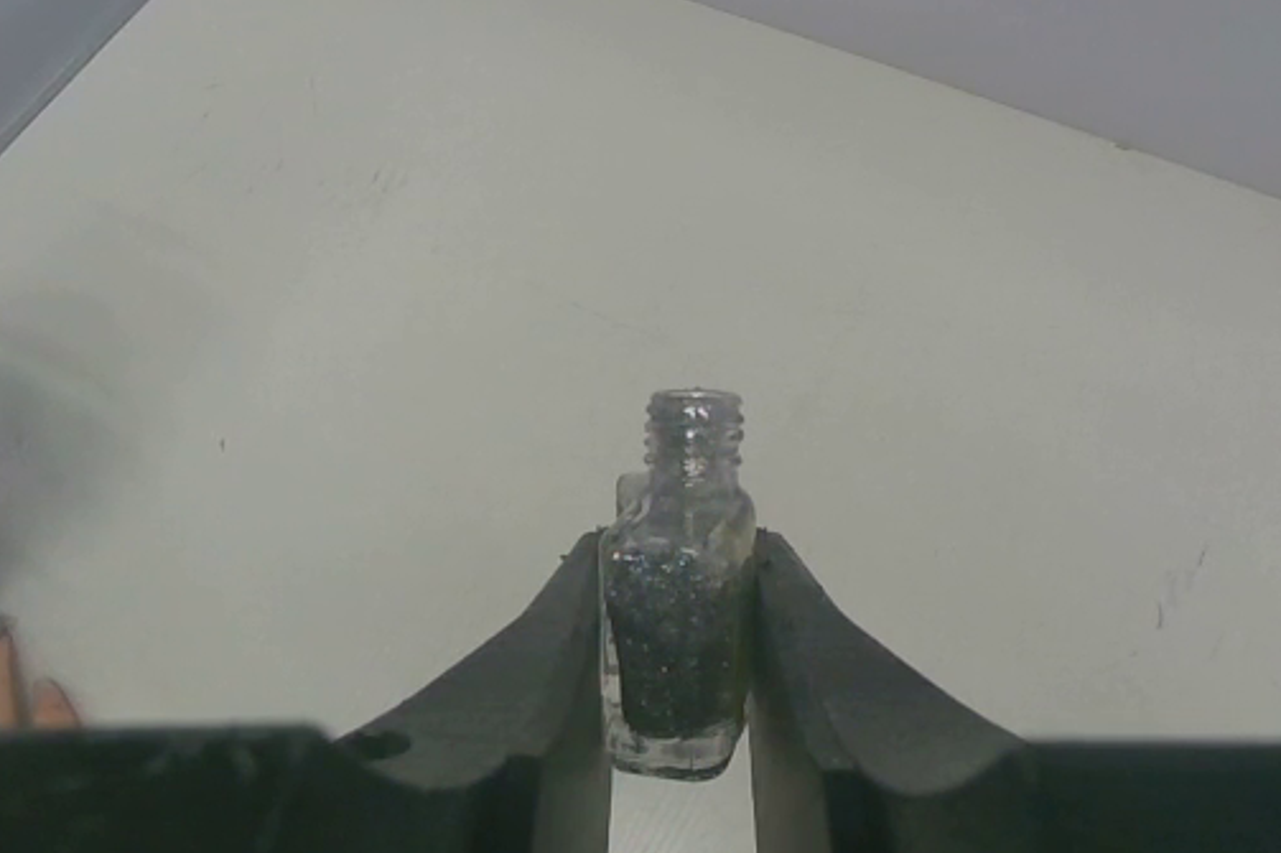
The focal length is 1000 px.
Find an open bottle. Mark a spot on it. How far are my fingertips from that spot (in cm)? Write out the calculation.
Where the fingertips would meet: pixel (684, 552), depth ~ 14.9 cm
Open bottle: pixel (691, 446), depth ~ 12.5 cm
Ahead = object depth - fingertip depth = 12.5 - 14.9 = -2.4 cm
Right of the fingertips ~ 0.1 cm
Down from the fingertips ~ -1.6 cm
Distance = sqrt(ahead**2 + right**2 + down**2) = sqrt((-2.4)**2 + 0.1**2 + (-1.6)**2) = 2.9 cm
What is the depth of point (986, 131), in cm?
65.0
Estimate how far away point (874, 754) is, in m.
0.07
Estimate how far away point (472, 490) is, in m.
0.56
